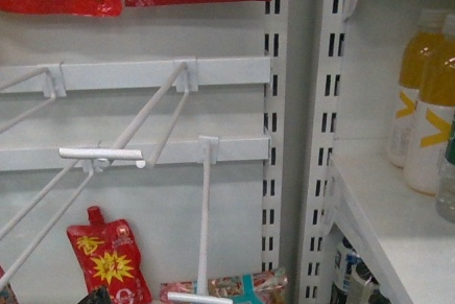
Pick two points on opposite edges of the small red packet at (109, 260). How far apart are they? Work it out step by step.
Real size ≈ 8.8 cm
Edge pixels: (82, 270), (138, 250)
Size in pixels = sqrt((138 - 82)^2 + (270 - 250)^2) = 59 px
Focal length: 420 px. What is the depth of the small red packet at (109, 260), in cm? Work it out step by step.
Distance = focal length * real size / size in pixels = 420 * 8.8 / 59 = 62.6 cm
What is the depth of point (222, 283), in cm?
66.2
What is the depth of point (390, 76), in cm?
52.8
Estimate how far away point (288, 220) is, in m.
0.66
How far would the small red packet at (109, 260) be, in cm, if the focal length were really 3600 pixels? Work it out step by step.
Distance = focal length * real size / size in pixels = 3600 * 8.8 / 59 = 536.9 cm
